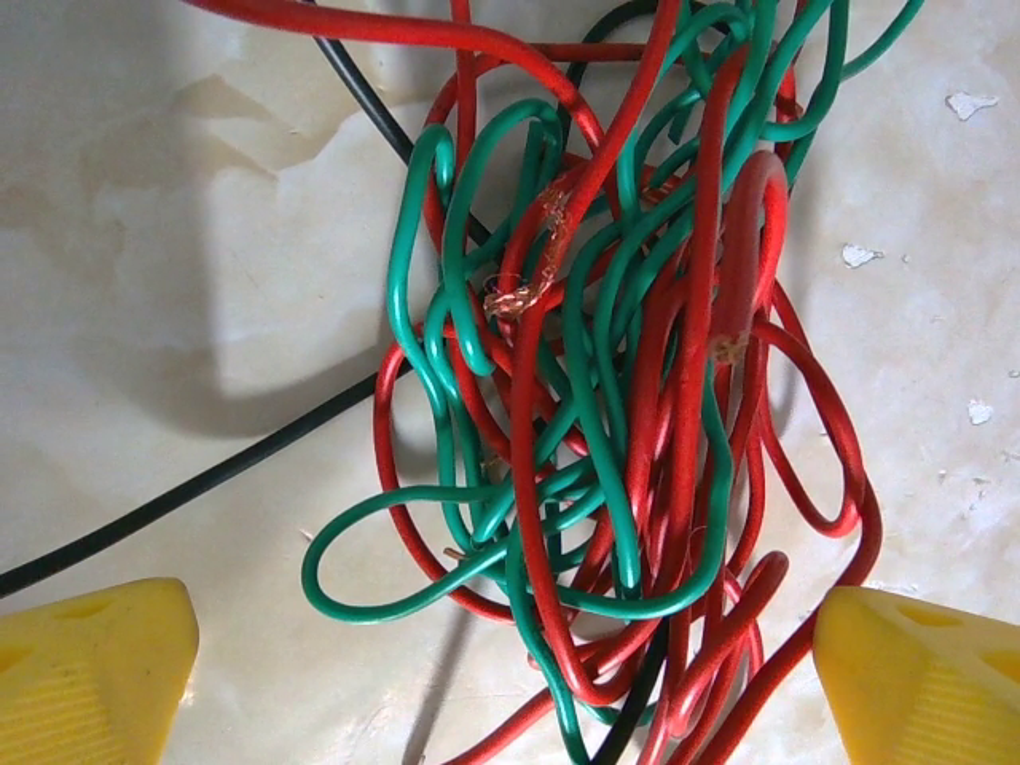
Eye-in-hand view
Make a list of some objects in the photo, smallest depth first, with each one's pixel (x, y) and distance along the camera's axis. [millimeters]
green wire: [585, 346]; 96 mm
black wire: [617, 740]; 99 mm
black wire: [43, 568]; 102 mm

